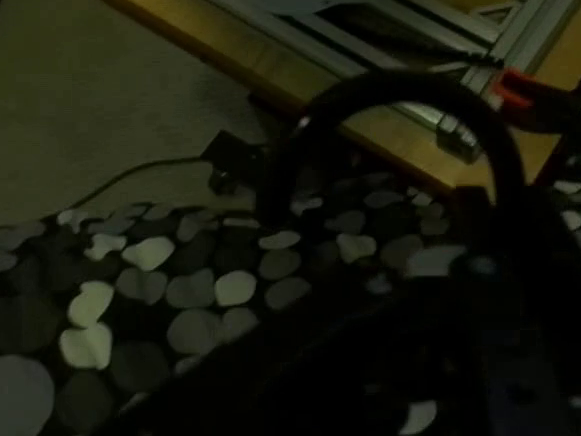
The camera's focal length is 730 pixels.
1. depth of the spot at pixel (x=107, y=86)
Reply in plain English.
The spot at pixel (x=107, y=86) sits 169 centimeters from the camera.
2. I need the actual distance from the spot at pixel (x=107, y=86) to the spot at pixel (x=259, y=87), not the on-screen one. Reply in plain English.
As the crow flies, the spot at pixel (x=107, y=86) to the spot at pixel (x=259, y=87) is 99 centimeters.
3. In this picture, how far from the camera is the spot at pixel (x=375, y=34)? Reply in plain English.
In this image, the depth of the spot at pixel (x=375, y=34) is roughly 69 centimeters.
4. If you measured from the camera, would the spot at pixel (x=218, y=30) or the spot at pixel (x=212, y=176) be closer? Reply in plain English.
Of the spot at pixel (x=212, y=176) and the spot at pixel (x=218, y=30), the one nearer the lens is the spot at pixel (x=218, y=30).
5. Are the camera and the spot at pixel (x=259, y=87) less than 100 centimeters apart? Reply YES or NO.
YES
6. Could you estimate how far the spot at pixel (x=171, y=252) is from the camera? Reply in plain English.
The spot at pixel (x=171, y=252) is at a depth of 79 centimeters.
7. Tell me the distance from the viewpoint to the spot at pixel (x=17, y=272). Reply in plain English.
The distance between the camera and the spot at pixel (x=17, y=272) comes out to 81 centimeters.
